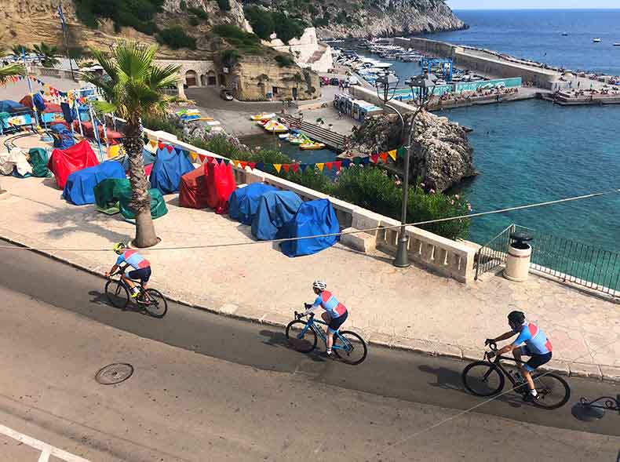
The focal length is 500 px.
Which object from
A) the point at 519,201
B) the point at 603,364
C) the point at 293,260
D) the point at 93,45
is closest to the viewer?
the point at 603,364

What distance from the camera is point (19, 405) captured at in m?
9.66

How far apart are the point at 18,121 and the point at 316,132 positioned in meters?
35.5

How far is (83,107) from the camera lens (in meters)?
30.6

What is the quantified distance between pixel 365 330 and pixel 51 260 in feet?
33.8

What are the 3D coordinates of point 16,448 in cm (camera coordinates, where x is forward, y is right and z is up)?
(865, -504, -374)

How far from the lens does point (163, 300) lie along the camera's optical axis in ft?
42.5

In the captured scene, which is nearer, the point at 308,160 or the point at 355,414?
the point at 355,414

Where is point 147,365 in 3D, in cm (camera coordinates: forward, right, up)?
(1081, -350, -290)

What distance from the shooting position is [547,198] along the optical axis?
135 feet

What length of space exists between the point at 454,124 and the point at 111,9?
188ft

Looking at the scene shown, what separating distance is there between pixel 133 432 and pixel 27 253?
9875mm

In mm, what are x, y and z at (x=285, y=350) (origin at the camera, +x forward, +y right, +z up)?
(11375, -559, -2698)

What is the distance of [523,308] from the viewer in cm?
1265

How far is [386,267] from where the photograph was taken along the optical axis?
48.7ft

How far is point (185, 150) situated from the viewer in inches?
891

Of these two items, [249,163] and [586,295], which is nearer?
[586,295]

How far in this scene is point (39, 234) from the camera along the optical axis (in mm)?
17516

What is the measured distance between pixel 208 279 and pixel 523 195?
34.5 m

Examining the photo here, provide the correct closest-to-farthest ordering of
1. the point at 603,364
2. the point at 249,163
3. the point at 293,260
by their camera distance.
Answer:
the point at 603,364, the point at 293,260, the point at 249,163

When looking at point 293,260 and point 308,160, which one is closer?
point 293,260

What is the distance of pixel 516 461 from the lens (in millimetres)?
8258

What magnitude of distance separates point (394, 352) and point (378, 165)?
32.5 m
